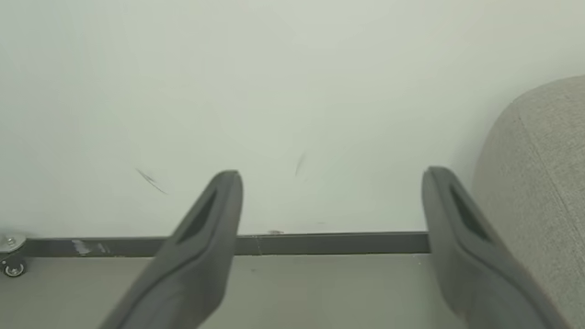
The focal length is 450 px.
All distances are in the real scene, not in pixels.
Query: How far from point (358, 123) is point (356, 124)? Tell me briefly.
Result: Around 0.3cm.
Query: Which is nearer to the camera, would you say: point (112, 161) or point (384, 323)? Tell me briefly.
Result: point (384, 323)
Query: What's the camera's distance to point (326, 111)? Answer in a sentence.
Result: The depth is 61.1cm.
